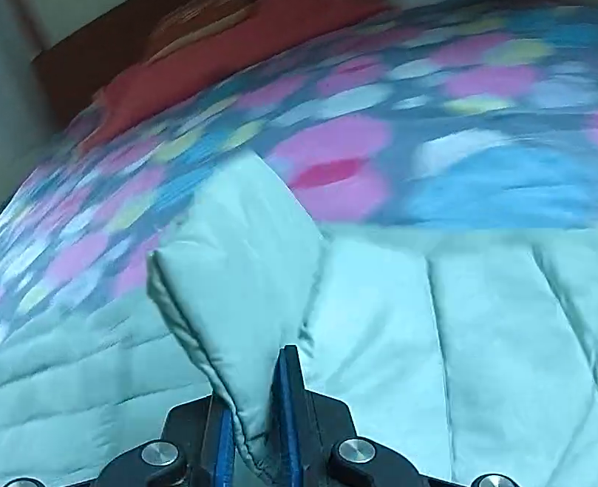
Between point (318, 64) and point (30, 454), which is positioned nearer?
point (30, 454)

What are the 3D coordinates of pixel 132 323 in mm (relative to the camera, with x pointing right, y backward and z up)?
(-136, -352, -66)

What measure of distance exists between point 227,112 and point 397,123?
0.429 meters

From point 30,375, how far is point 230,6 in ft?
3.996

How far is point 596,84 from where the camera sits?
38.7 centimetres

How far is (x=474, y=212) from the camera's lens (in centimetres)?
31.7

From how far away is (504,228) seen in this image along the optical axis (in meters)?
0.284

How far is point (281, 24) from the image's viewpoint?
1.197 m

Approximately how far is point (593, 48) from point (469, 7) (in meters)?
0.468

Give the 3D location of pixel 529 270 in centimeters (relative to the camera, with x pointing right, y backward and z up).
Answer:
(13.4, -23.9, -1.5)

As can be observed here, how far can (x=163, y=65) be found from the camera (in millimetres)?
1260

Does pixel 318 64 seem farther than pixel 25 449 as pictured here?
Yes

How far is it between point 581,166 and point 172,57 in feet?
4.041

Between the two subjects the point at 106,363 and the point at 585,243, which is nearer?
the point at 585,243

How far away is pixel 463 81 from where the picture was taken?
1.713ft

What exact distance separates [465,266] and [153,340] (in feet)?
0.745

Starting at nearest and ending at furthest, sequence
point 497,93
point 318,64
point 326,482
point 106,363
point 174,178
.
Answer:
point 326,482 → point 106,363 → point 497,93 → point 174,178 → point 318,64

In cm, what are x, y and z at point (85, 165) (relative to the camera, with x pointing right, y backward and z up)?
(-55.8, -108.8, 20.8)

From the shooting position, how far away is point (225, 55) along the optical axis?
3.952 ft

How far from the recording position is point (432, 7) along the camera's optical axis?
95.7cm

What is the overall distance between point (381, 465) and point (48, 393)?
31.6 cm

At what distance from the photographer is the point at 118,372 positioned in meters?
0.302

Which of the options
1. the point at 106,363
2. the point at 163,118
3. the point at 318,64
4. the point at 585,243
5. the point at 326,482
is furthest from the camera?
the point at 163,118
